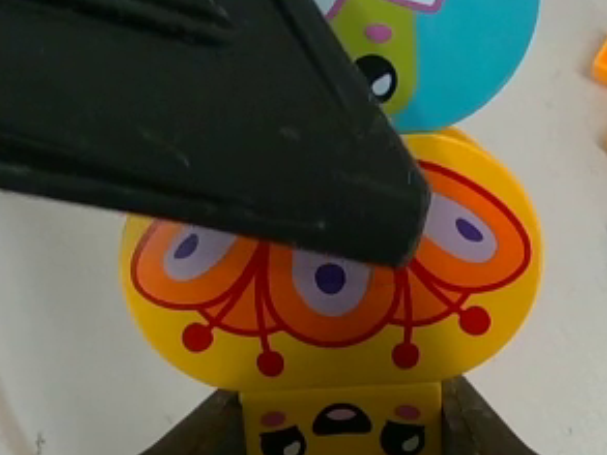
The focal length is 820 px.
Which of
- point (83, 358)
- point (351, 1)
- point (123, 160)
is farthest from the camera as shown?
point (83, 358)

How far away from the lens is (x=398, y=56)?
0.12 meters

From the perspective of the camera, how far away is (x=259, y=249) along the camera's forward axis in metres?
0.12

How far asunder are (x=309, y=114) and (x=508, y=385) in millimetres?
152

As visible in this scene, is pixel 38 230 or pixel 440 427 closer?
pixel 440 427

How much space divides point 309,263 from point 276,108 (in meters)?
0.03

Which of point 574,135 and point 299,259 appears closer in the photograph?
point 299,259

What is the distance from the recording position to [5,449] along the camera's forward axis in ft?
0.88

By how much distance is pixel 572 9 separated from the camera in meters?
0.25

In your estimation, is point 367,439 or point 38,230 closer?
point 367,439

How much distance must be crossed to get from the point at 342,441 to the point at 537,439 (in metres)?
0.12

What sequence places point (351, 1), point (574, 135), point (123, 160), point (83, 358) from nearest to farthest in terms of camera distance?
1. point (123, 160)
2. point (351, 1)
3. point (574, 135)
4. point (83, 358)

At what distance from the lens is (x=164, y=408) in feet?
0.85

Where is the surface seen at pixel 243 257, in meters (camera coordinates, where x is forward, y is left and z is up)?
(0.126, 0.009, -0.005)

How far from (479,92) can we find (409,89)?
1.1 centimetres

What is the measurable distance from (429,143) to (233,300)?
38 millimetres

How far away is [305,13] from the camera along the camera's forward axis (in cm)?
10.0

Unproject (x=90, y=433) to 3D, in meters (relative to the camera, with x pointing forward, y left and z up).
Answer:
(0.263, 0.068, -0.066)

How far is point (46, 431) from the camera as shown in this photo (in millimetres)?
268

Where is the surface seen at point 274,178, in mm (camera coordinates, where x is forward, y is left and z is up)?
(102, 3, 6)

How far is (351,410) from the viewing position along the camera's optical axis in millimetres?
126

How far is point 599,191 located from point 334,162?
0.16 m

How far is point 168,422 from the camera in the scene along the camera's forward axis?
0.842 ft
